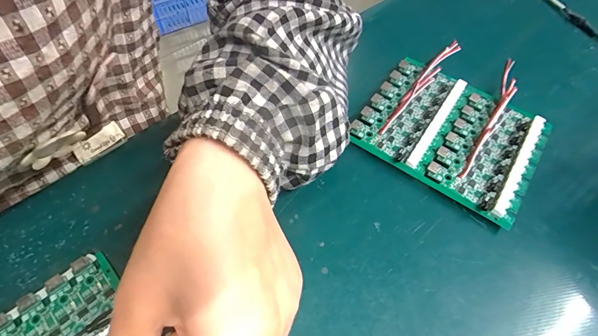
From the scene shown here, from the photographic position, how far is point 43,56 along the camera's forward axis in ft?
0.523

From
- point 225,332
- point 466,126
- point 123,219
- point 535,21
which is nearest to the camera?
point 225,332

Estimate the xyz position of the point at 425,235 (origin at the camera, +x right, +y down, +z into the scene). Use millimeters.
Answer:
(85, 45, 232)

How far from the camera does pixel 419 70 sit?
294mm

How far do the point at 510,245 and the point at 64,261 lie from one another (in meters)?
0.288

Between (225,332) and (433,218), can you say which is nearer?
(225,332)

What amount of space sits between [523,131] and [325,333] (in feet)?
0.670

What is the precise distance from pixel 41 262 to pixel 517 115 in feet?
1.146

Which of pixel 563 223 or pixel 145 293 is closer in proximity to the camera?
pixel 145 293

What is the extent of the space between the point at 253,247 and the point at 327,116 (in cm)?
8.9

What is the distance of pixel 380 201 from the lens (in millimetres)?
245

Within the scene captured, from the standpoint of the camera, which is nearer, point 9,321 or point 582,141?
point 9,321

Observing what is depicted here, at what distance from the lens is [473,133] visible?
10.36 inches

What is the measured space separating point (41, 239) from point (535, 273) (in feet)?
1.041

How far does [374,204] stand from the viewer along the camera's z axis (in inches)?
9.57

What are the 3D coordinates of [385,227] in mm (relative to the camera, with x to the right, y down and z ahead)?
(58, 40, 233)

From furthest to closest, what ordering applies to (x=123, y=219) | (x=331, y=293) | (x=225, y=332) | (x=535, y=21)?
(x=535, y=21) → (x=123, y=219) → (x=331, y=293) → (x=225, y=332)

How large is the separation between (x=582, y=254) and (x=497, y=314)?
7.6 cm

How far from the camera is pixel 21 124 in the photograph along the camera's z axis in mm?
171

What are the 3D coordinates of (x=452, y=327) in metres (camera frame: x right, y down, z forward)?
(0.090, 0.093, 0.203)

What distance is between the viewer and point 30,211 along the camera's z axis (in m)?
0.232

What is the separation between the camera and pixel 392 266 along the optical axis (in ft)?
0.726

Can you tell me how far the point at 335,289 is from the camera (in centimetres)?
21.3
